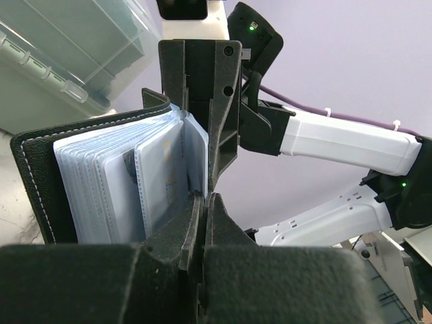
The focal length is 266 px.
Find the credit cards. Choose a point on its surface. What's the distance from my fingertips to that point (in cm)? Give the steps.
Where the fingertips would meet: pixel (206, 198), depth ≈ 14.9 cm
Credit cards: pixel (159, 169), depth ≈ 12.7 cm
Ahead = object depth − fingertip depth = 12.7 − 14.9 = -2.2 cm
Right of the fingertips ≈ -2.2 cm
Down from the fingertips ≈ -1.7 cm
Straight-line distance = √(ahead² + right² + down²) = √((-2.2)² + (-2.2)² + (-1.7)²) = 3.5 cm
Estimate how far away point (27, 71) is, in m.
0.245
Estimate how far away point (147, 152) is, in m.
0.117
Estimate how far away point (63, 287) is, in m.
0.031
